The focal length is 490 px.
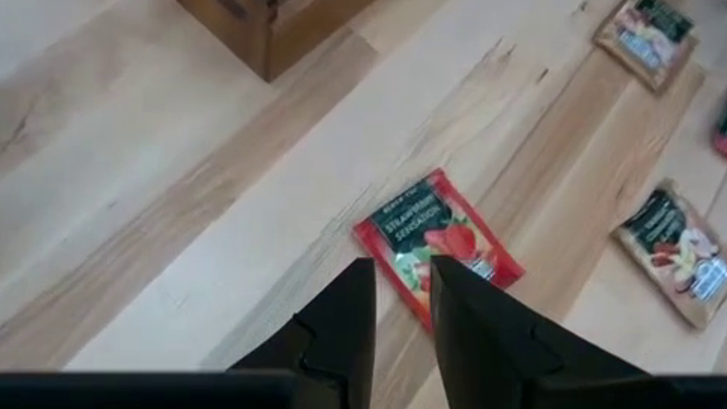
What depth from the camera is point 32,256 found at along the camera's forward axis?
8.79 inches

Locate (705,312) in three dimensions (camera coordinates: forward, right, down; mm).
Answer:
(286, 201, 63)

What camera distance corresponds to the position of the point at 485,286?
8.9 cm

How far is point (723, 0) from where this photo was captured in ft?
1.27

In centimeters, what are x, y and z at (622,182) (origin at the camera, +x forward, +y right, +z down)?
(30.8, 16.4, -1.4)

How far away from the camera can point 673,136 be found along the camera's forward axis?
0.33m

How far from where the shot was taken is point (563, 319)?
0.27m

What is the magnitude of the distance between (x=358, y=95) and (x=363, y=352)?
0.23m

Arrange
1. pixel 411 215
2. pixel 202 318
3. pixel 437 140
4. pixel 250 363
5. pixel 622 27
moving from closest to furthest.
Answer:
pixel 250 363, pixel 202 318, pixel 411 215, pixel 437 140, pixel 622 27

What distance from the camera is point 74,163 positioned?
9.46 inches

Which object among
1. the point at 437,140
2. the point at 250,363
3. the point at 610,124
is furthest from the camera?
the point at 610,124

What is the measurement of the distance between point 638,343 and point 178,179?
10.52 inches

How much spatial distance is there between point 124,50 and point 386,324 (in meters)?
0.20

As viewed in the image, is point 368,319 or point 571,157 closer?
point 368,319

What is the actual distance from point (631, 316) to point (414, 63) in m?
0.20

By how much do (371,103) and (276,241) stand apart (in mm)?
100

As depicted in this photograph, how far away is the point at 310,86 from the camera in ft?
0.93

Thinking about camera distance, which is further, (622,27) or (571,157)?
(622,27)

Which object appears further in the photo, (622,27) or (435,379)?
(622,27)

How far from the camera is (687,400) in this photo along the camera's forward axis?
0.116ft

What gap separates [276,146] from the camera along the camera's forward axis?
0.873ft

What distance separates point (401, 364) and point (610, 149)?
19.5 centimetres

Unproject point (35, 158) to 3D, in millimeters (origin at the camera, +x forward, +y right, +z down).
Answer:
(237, -161, -23)
